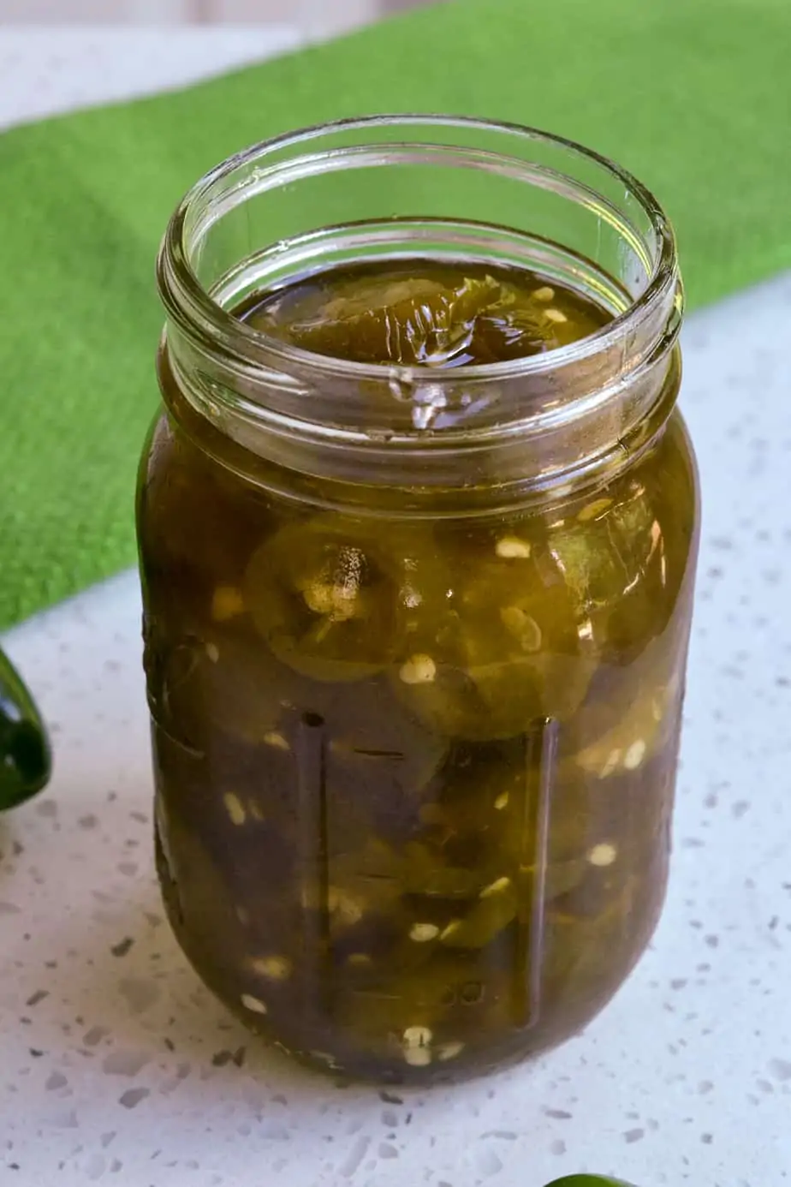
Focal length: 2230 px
### How long is the glass jar at (415, 608), as best you can tell? I need it in centimetres.
13.5 cm

### Report the longest visible dimension of the jar rim. I need it in centimetres.
6.9 cm

### What is the depth value of the jar rim? I need it in centimetres.
28.7 cm

### How broad is the glass jar at (415, 608)? I need it in centimetres.
7.6 cm

### Work out how far the embossed measurement mark on jar at (532, 866) is from the glass jar at (415, 608). I need it in centimetres.
5.0 cm

